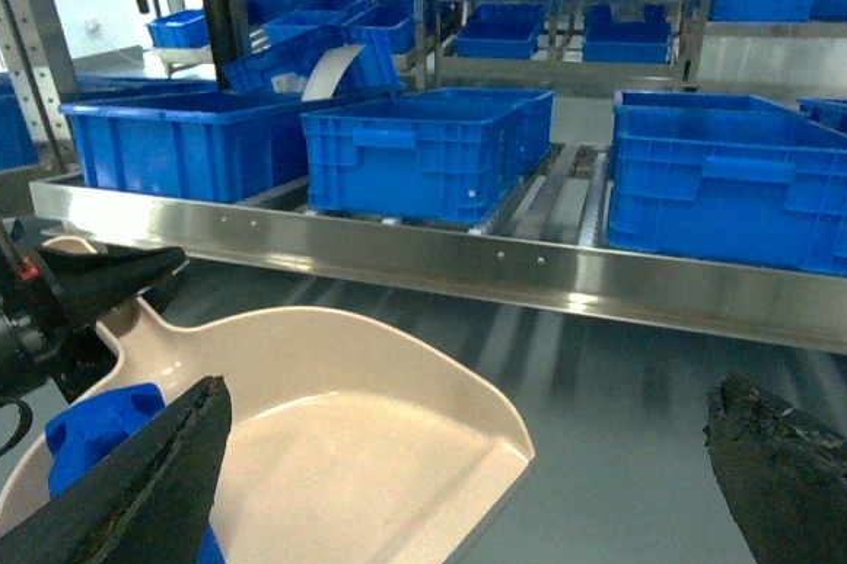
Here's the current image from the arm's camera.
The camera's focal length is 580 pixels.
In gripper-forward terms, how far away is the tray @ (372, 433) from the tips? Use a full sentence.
The fingertips would draw level with the tray @ (372, 433) after a forward move of 15.6 cm.

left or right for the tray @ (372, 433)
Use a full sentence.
With respect to the fingers, the tray @ (372, 433) is located on the left.

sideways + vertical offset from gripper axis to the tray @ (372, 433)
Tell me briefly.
Go 3.2 cm left and 17.0 cm down.

